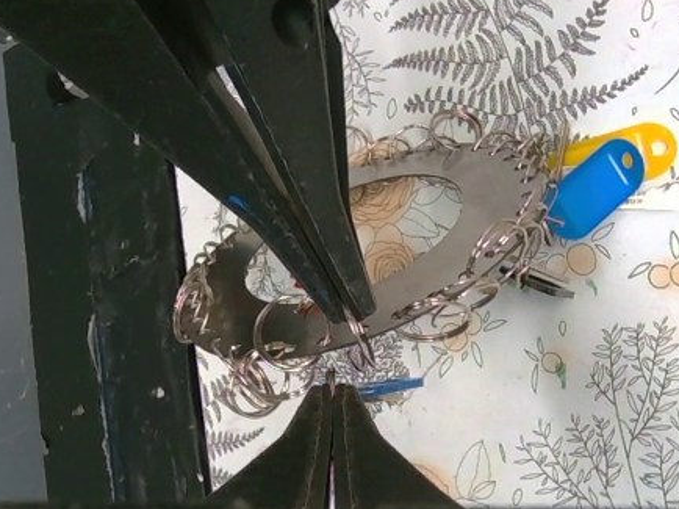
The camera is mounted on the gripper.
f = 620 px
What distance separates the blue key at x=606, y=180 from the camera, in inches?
8.7 inches
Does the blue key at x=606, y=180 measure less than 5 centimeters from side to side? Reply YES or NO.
YES
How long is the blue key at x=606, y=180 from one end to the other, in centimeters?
4.3 centimeters
